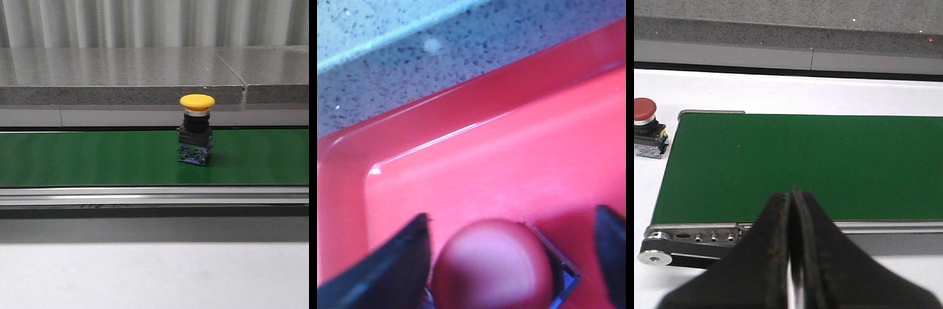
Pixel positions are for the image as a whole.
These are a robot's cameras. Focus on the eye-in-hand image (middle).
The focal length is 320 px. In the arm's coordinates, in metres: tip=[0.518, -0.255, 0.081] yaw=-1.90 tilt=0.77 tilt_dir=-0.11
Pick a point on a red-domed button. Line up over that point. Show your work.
Red-domed button: at (491, 268)
Spot straight below the gripper: (517, 234)
Gap right in the picture ≈ -0.003 m
Gap up in the picture ≈ -0.012 m
Picture right, in the arm's axes = (cos(yaw), sin(yaw)) = (cos(-1.90), sin(-1.90)) = (-0.323, -0.946)
Picture up, in the arm's axes = (-sin(yaw), cos(yaw)) = (0.946, -0.323)
Move = gap right * picture right + gap up * picture up = -0.003 * (-0.323, -0.946) + (-0.012) * (0.946, -0.323) = (-0.010, 0.007) m
Target = tip + move = (0.518, -0.255) + (-0.010, 0.007) = (0.508, -0.248) m
Length of the move = sqrt((-0.010)^2 + 0.007^2) = 0.012 m
Lined up to begin with (within 0.02 m)? 0.012 < 0.02, so yes
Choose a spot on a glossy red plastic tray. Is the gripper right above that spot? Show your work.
Glossy red plastic tray: at (530, 129)
Spot straight below the gripper: (517, 234)
Gap right in the picture ≈ -0.002 m
Gap up in the picture ≈ 0.067 m
Picture right, in the arm's axes = (cos(yaw), sin(yaw)) = (cos(-1.90), sin(-1.90)) = (-0.323, -0.946)
Picture up, in the arm's axes = (-sin(yaw), cos(yaw)) = (0.946, -0.323)
Move = gap right * picture right + gap up * picture up = -0.002 * (-0.323, -0.946) + 0.067 * (0.946, -0.323) = (0.064, -0.020) m
Target = tip + move = (0.518, -0.255) + (0.064, -0.020) = (0.582, -0.275) m
Length of the move = sqrt(0.064^2 + (-0.020)^2) = 0.067 m
Lined up (within 0.02 m)? 0.067 >= 0.02, so no
